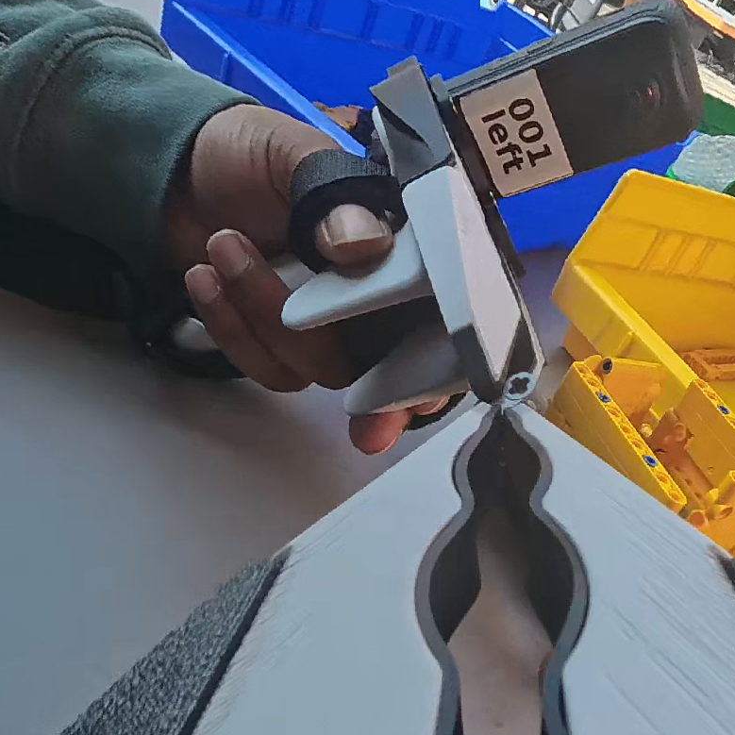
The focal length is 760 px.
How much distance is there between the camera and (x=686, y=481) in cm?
29.0

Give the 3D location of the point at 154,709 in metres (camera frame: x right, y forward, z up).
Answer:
(-0.020, 0.076, -0.035)

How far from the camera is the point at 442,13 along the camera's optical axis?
630mm

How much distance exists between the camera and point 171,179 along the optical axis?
28.2 centimetres

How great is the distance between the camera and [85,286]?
322mm

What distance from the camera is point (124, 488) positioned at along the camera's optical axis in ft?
0.841

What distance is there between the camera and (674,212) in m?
0.419

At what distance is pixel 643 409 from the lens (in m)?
0.299

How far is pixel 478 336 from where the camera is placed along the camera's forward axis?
163 millimetres

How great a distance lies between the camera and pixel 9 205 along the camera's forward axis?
31.9cm
